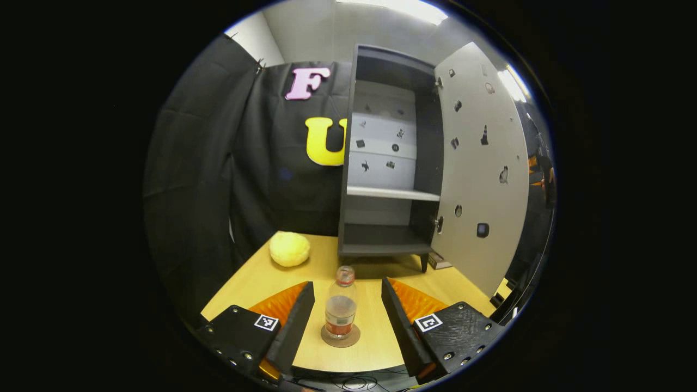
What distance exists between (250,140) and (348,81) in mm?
761

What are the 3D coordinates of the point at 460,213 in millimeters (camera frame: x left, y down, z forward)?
(-324, 50, 418)

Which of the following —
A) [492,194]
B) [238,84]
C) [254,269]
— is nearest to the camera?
[492,194]

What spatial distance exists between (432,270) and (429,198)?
0.356 metres

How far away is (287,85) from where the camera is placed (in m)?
0.857

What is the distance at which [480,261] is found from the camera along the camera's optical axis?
29.9 centimetres

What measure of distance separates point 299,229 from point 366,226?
437mm

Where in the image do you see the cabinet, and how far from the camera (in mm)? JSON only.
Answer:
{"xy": [384, 158], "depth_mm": 776}

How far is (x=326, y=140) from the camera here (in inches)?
36.07

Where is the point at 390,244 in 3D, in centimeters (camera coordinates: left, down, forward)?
(-15.2, 18.5, 57.7)

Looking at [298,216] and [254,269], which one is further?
[298,216]

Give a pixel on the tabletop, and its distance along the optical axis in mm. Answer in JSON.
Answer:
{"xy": [375, 285], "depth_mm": 515}

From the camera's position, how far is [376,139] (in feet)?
2.497

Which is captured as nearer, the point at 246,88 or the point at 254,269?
the point at 254,269

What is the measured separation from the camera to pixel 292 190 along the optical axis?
936 mm

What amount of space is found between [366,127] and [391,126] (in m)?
0.124

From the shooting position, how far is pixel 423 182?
27.00 inches

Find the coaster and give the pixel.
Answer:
[340,336]

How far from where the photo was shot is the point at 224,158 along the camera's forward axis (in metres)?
0.865

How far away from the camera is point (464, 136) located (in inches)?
15.69
